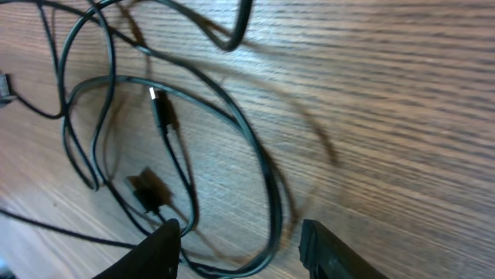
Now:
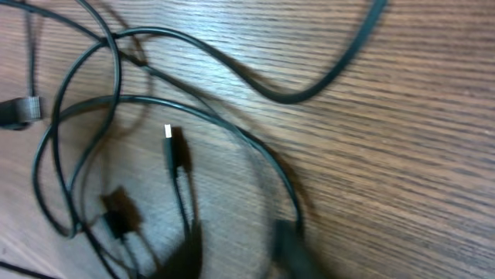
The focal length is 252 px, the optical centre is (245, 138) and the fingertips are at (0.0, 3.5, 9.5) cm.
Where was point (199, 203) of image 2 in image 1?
[188, 152]
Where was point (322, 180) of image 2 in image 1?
[284, 123]
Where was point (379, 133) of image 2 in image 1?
[330, 72]
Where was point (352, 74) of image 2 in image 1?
[302, 15]
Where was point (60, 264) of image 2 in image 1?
[94, 212]
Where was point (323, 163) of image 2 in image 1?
[284, 106]
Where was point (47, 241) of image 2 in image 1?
[82, 194]
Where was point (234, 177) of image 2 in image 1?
[212, 127]
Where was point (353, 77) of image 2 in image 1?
[304, 19]
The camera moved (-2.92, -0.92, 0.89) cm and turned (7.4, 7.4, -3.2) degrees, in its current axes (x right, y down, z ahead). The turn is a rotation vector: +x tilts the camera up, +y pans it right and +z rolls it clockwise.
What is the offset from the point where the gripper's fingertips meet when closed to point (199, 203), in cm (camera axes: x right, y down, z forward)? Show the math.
In image 1: (188, 152)
Lens distortion: small
Without the rotation = (188, 152) rotated by (-7.4, -7.4, 3.2) degrees = (150, 182)
Parallax in x = 150 - 199 = -49 px
Pixels from centre = 150 - 245 = -95 px
Depth = (focal length * move right - pixels from centre * move ahead) / parallax = (252 * (-2.92) - (-95) * 0.89) / (-49) = (-735.84 - (-84.55)) / (-49) = -651.29 / (-49) = 13.3 cm
Right of the camera = (x - centre x) * depth / focal length = (199 - 245) * 13.3 / 252 = -2.4 cm
Down from the camera = (y - centre y) * depth / focal length = (203 - 138) * 13.3 / 252 = 3.4 cm
From the fingertips = (right, down, depth) - fingertips = (-2.4, 3.4, 13.3) - (0.0, 3.5, 9.5) = (-2.4, -0.1, 3.8) cm
Between the fingers? no
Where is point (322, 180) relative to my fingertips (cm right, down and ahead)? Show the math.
In image 1: (284, 123)
Lens distortion: small
Without the rotation = (284, 123) rotated by (-7.4, -7.4, 3.2) degrees = (251, 157)
Parallax in x = 251 - 322 = -71 px
Pixels from centre = 251 - 245 = 6 px
Depth = (focal length * move right - pixels from centre * move ahead) / parallax = (252 * (-2.92) - 6 * 0.89) / (-71) = (-735.84 - 5.34) / (-71) = -741.18 / (-71) = 10.4 cm
Right of the camera = (x - centre x) * depth / focal length = (322 - 245) * 10.4 / 252 = 3.2 cm
Down from the camera = (y - centre y) * depth / focal length = (180 - 138) * 10.4 / 252 = 1.7 cm
From the fingertips = (right, down, depth) - fingertips = (3.2, 1.7, 10.4) - (0.0, 3.5, 9.5) = (3.2, -1.8, 0.9) cm
Between the fingers? no
